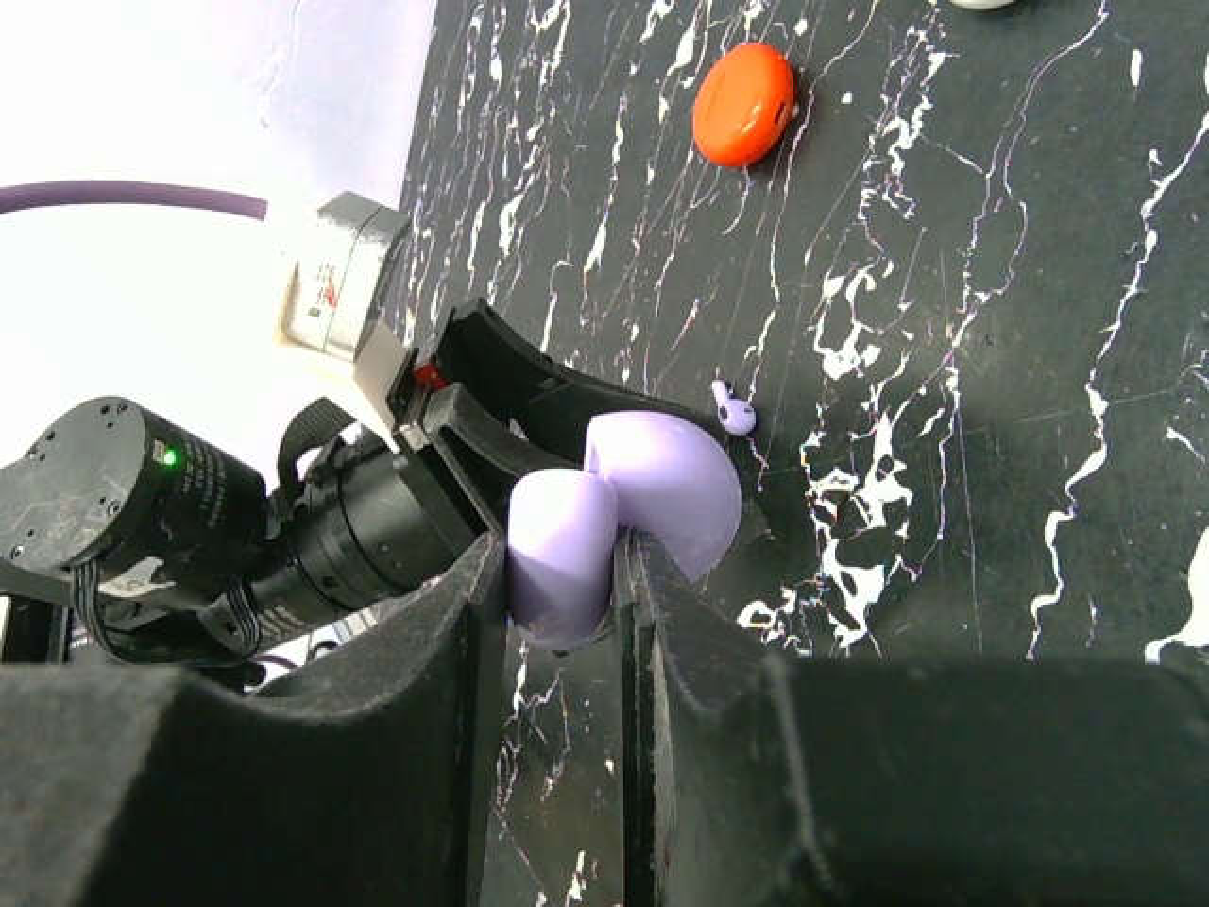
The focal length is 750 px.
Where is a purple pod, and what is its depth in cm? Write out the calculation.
Pixel: (563, 509)
Edge pixels: (553, 646), (567, 469)
Size in pixels = √((567 - 553)² + (646 - 469)²) = 178 px
Physical size ≈ 3.3 cm
Depth = focal length × physical size / size in pixels = 750 × 3.3 / 178 = 13.9 cm
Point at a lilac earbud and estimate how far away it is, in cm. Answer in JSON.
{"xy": [737, 414], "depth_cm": 30.3}
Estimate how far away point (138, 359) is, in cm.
67.4
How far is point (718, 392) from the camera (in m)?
0.320
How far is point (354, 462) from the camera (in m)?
0.270
